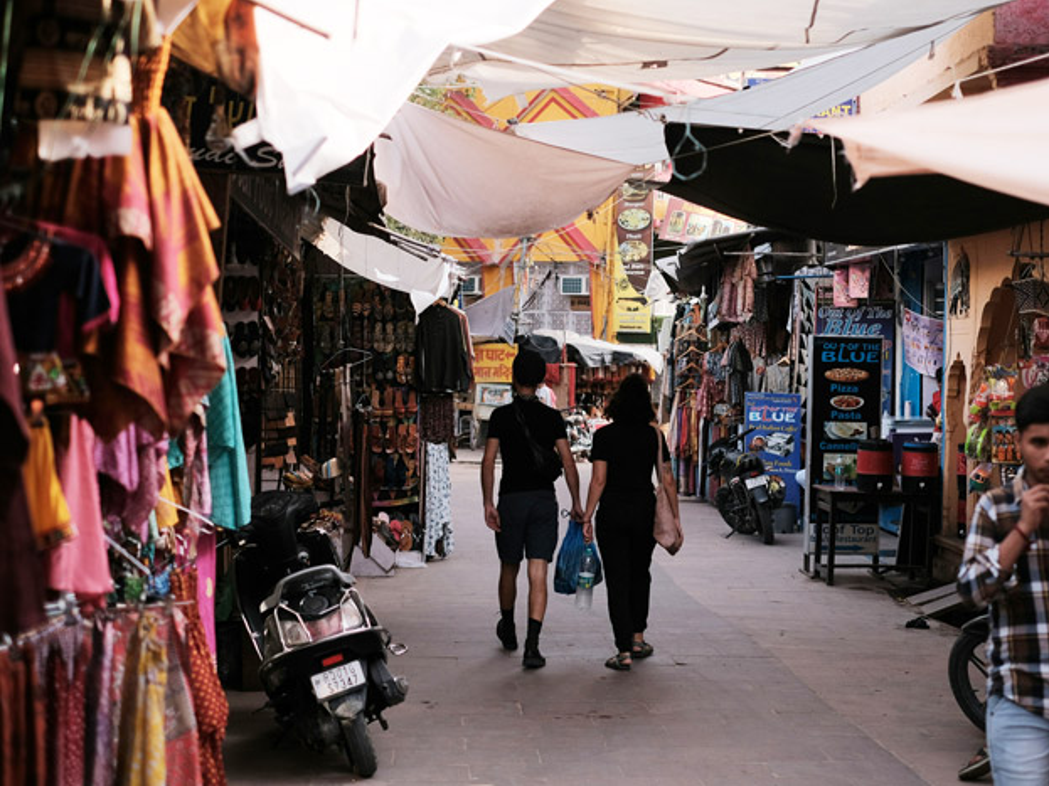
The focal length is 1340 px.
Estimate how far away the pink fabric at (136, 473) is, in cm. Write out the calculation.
Edge pixels: (133, 424), (133, 532)
Real span ~ 31.8 cm
Span in pixels = 532 - 424 = 108 px
Depth = focal length * real span / span in pixels = 1340 * 31.8 / 108 = 394.6 cm
